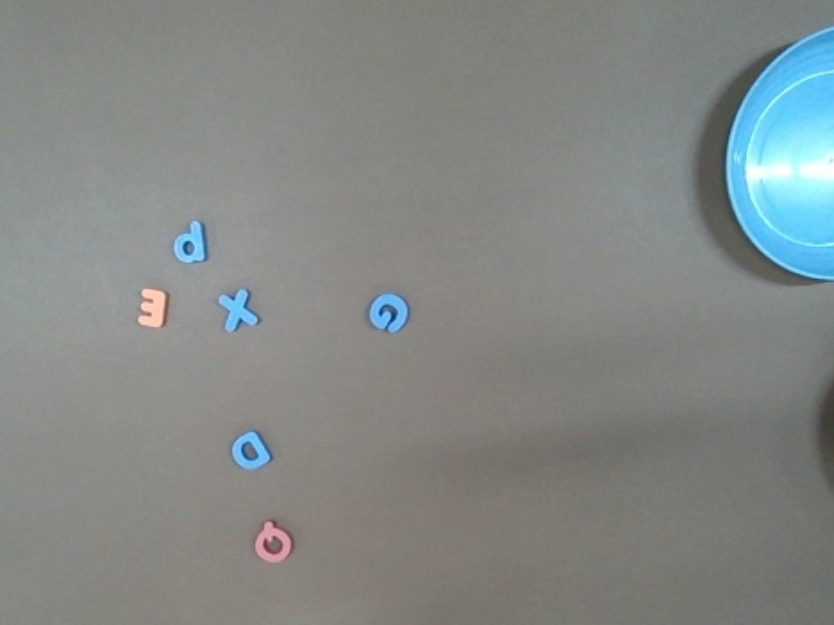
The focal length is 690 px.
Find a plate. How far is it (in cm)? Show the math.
Pixel: (820, 141)
Endpoints: (819, 33), (819, 277)
Span in pixels = 277 - 33 = 244 px
Actual span: about 19.2 cm
Depth = focal length * actual span / span in pixels = 690 * 19.2 / 244 = 54.3 cm
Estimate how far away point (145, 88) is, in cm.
57.6
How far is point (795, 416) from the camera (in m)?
0.616
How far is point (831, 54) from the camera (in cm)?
55.2
